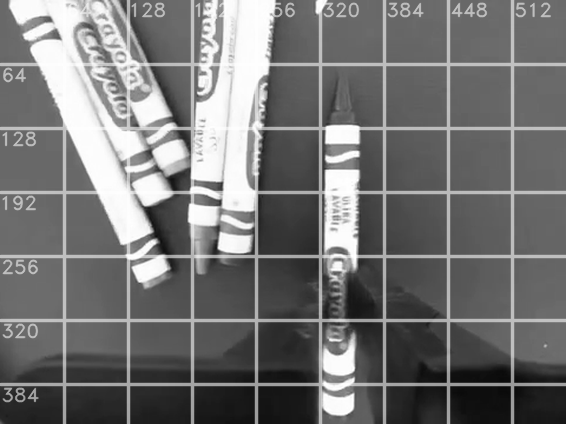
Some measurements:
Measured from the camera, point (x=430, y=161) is 10.3 cm away.
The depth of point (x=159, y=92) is 10.0 cm.
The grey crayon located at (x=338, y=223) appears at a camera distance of 9.5 cm.
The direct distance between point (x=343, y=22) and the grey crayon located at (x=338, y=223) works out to 5.2 cm.
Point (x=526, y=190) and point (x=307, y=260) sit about 6.3 cm from each other.
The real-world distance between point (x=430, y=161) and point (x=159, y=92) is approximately 7.5 cm.
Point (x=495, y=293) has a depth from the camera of 10.8 cm.
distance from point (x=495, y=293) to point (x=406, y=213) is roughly 3.6 cm
